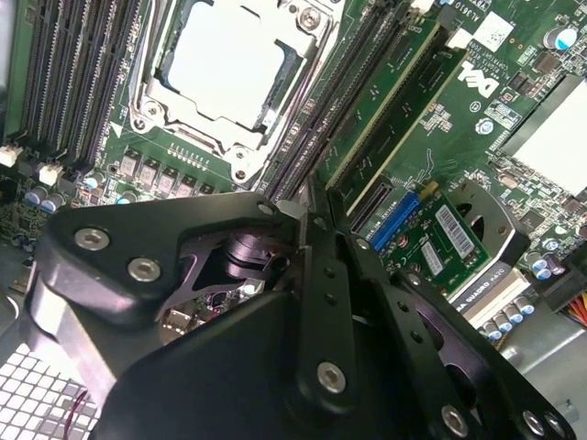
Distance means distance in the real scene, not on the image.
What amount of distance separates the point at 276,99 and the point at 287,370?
0.13 m

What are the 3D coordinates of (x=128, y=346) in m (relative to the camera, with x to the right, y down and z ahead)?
(-0.030, 0.024, 0.067)

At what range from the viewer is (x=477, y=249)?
0.14m

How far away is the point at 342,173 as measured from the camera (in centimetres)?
18.7

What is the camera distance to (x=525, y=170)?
18.7 centimetres

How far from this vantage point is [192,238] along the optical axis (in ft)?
0.30

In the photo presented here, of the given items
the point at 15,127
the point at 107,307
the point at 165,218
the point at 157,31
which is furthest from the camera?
the point at 15,127

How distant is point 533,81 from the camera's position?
16.4cm

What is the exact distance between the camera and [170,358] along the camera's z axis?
6.2 centimetres

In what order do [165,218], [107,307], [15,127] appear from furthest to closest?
[15,127] → [165,218] → [107,307]

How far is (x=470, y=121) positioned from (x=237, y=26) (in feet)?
0.38

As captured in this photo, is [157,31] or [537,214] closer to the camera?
[157,31]

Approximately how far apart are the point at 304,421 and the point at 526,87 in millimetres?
175

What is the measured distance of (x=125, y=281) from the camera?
0.223ft

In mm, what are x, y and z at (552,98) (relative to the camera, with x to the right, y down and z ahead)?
(119, -54, 164)

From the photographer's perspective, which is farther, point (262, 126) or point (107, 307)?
point (262, 126)

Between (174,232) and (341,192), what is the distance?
11.2 centimetres

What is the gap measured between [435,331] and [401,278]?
0.02 m

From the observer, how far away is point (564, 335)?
0.21 meters

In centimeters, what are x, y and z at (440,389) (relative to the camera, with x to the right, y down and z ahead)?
(3.0, 3.5, 7.3)

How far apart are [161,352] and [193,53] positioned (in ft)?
0.44

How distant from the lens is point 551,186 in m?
0.19

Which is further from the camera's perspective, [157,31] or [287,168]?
[287,168]
